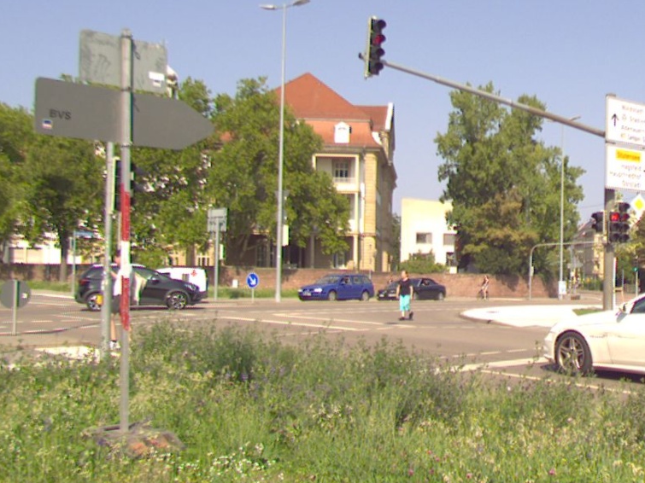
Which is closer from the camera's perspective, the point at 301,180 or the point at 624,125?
the point at 624,125

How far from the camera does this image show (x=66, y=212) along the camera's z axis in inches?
2470

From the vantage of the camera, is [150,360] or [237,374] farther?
[150,360]

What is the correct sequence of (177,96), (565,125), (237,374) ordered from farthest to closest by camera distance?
(565,125) > (237,374) > (177,96)

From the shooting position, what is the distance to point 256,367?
8.71 metres

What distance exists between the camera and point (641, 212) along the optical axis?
21.7 metres

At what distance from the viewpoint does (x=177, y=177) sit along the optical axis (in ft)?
257

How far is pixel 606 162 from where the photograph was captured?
2126 centimetres

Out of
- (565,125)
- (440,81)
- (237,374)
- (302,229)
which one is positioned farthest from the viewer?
(302,229)

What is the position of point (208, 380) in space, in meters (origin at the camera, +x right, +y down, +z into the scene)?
(-0.92, 1.14, 7.51)

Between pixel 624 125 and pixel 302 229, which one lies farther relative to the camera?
pixel 302 229

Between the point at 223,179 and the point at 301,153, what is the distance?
8.85 metres

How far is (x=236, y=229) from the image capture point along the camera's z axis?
78.2 meters

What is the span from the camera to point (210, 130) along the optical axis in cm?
639

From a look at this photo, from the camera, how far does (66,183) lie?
6242 centimetres

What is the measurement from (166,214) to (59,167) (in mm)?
15232

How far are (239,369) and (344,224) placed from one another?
2813 inches

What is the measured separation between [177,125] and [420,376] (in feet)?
8.92

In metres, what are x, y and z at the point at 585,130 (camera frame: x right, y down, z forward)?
(6.74, -2.79, 21.14)

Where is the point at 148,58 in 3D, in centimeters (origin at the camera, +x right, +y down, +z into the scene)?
(-114, -120, 613)

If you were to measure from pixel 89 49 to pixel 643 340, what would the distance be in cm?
779

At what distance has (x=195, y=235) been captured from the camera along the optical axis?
76.7 metres

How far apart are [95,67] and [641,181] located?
18.7m
